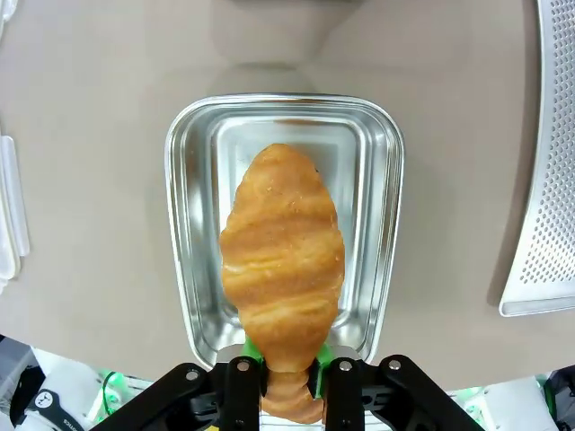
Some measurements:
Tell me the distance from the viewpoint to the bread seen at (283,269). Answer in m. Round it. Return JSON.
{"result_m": 0.12}
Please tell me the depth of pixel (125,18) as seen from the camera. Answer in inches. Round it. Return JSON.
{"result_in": 7}
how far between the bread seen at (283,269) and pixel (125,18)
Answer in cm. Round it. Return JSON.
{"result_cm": 20}
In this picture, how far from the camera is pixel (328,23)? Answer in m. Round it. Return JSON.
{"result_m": 0.18}
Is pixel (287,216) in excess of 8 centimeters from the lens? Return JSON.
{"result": true}
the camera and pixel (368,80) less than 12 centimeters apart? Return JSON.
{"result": false}
